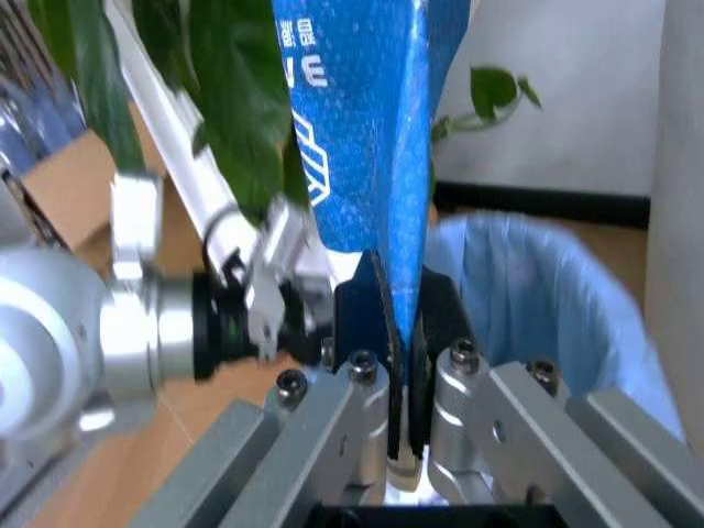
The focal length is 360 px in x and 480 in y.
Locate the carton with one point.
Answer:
(363, 109)

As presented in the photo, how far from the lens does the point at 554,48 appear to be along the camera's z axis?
2.452 feet

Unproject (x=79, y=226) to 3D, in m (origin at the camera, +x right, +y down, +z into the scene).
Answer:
(-0.746, -0.085, 0.972)

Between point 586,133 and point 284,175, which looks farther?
point 586,133

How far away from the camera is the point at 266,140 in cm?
41.8

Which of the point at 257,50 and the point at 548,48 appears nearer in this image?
the point at 257,50

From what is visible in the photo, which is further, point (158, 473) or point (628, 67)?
point (158, 473)

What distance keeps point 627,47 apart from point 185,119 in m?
0.950

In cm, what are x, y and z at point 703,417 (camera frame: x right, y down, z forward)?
(34.9, 11.1, 34.8)

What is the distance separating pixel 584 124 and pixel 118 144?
2.926 ft

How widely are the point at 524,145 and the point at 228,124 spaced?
0.738 metres

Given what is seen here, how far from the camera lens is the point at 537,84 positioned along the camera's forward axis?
2.622 ft

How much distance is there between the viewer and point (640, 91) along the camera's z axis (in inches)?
26.76

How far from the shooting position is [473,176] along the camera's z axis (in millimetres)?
1023

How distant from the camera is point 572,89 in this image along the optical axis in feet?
2.492

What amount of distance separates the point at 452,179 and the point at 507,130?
0.211 meters

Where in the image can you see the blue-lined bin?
(539,297)

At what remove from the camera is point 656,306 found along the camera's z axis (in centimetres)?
39.6

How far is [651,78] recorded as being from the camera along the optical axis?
0.659 metres
